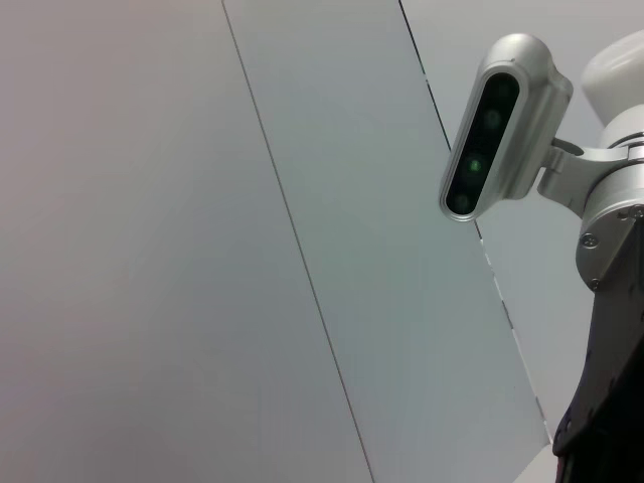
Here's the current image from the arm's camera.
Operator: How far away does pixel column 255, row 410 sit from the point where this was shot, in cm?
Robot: 58.7 centimeters
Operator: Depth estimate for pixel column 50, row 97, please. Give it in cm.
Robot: 52.3 centimeters
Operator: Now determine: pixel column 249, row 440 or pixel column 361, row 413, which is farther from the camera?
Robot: pixel column 361, row 413
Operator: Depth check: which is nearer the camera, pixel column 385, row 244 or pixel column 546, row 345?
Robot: pixel column 385, row 244
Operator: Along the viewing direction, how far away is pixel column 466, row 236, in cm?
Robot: 93.0 centimeters
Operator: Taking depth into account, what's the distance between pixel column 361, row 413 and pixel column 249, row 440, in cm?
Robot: 15.6 centimeters
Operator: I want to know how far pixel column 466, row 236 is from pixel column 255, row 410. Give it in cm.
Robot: 47.8 centimeters
